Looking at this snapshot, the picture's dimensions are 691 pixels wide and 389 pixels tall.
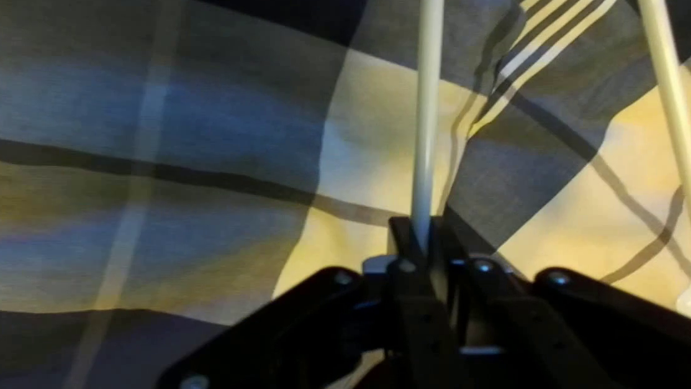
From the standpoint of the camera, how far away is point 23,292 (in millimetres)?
192

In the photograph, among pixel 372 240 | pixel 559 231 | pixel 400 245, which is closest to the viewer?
pixel 400 245

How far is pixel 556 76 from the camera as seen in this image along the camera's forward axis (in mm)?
272

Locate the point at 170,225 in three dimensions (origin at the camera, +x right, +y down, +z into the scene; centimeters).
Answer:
(-8.1, 1.5, 20.9)

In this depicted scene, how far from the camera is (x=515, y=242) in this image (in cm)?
28.5

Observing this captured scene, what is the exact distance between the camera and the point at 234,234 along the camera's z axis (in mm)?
219

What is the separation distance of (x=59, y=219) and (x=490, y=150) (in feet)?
0.757

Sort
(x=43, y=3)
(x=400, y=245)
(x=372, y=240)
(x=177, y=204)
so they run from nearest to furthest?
(x=400, y=245)
(x=43, y=3)
(x=177, y=204)
(x=372, y=240)

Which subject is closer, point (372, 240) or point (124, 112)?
point (124, 112)

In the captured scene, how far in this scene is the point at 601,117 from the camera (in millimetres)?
280

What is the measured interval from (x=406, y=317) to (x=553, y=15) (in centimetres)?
23.1

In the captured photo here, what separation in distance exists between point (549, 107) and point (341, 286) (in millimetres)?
214

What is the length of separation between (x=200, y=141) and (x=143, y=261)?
6.2 cm

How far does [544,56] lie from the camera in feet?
0.882

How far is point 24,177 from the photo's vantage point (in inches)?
7.20

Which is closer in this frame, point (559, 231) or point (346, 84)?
point (346, 84)

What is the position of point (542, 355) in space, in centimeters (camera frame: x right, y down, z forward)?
(3.7, 3.0, 8.6)

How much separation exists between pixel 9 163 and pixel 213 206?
82mm

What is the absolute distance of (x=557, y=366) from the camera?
82mm

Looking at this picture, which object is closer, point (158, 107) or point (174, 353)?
point (158, 107)

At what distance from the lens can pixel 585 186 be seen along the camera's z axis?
0.281 m

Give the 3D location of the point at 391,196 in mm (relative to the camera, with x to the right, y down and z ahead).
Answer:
(24, 1, 241)

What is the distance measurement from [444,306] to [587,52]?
23.0 centimetres
